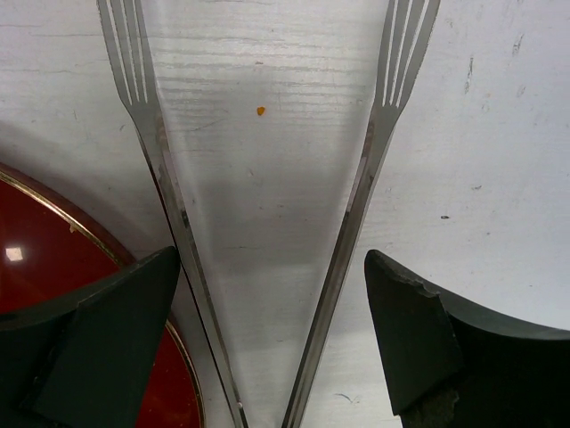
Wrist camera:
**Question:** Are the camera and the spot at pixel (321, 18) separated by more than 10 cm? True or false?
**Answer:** true

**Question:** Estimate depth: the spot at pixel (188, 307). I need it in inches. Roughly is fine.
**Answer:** 7 in

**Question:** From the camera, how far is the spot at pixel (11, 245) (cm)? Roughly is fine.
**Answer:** 16 cm

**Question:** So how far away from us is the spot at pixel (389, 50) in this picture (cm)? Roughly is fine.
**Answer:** 15 cm

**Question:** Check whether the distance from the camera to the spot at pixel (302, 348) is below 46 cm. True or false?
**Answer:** true

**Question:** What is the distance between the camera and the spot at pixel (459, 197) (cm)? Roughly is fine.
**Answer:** 18 cm

